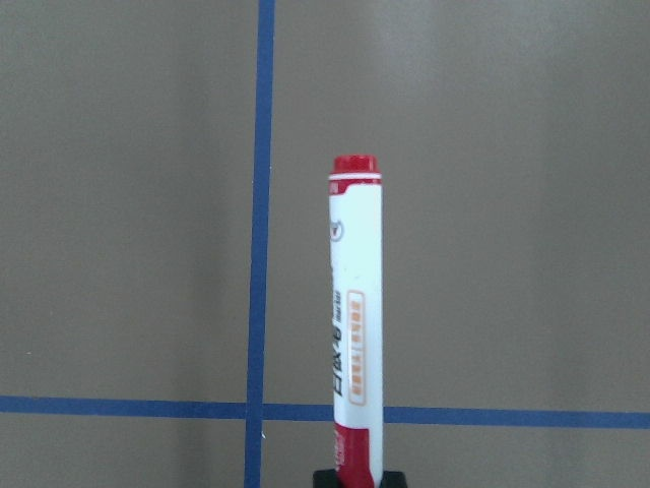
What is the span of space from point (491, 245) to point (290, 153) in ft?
0.447

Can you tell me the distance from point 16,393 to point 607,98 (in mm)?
409

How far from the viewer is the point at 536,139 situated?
292 mm

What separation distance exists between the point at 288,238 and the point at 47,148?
0.159m

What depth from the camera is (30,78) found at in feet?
0.956

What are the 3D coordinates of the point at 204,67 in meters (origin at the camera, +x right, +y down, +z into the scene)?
(-0.075, -0.110, 0.292)

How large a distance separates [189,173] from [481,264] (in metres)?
0.189

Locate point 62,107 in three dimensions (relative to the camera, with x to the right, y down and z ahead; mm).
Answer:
(-163, -86, 291)

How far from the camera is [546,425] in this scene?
0.290 metres

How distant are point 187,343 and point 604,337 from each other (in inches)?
10.13

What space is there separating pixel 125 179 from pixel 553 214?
265 mm

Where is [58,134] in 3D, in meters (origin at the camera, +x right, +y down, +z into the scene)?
(-0.165, -0.069, 0.291)

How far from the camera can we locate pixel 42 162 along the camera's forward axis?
11.44 inches

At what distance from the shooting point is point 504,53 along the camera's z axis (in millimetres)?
293

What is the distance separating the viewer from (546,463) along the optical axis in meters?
0.289

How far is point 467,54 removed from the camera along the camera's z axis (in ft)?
0.960

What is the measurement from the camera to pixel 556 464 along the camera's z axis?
289mm

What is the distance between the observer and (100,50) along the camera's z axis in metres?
0.292
